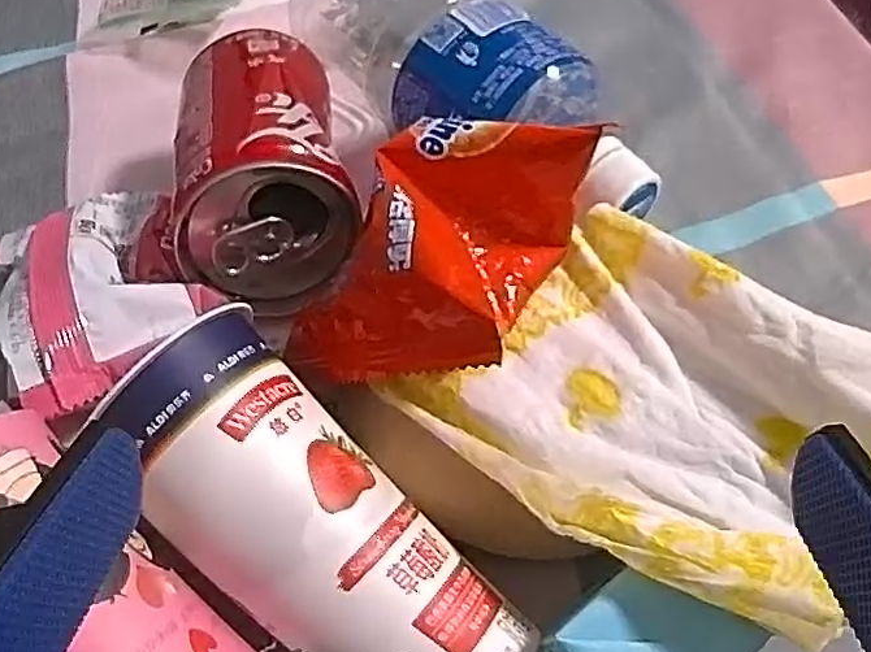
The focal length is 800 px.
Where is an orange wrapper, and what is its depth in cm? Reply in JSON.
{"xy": [472, 253], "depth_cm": 20.0}
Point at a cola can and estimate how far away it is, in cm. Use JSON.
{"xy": [258, 175], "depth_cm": 21.3}
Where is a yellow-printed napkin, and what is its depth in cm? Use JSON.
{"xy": [693, 409], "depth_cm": 18.7}
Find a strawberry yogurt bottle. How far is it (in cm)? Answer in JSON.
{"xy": [342, 513], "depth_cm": 16.2}
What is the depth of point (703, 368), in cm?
19.5
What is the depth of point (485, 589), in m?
0.172
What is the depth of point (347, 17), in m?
0.307
